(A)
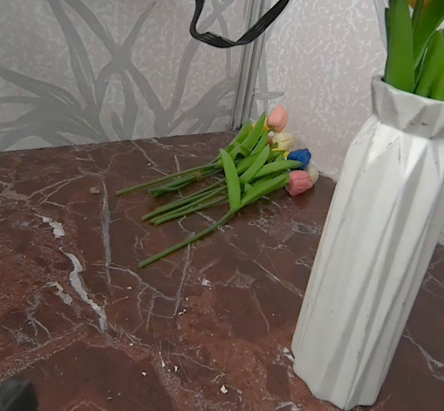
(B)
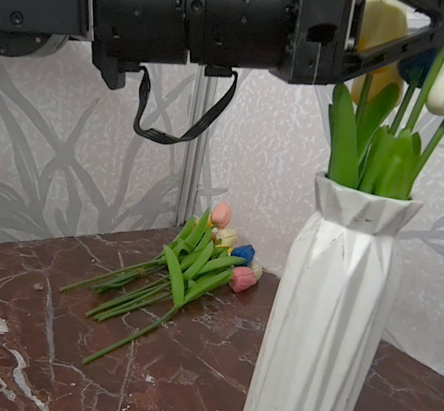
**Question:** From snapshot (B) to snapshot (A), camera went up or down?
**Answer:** down

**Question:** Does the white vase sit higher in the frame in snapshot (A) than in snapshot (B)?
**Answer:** yes

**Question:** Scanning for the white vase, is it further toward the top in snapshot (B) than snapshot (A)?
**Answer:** no

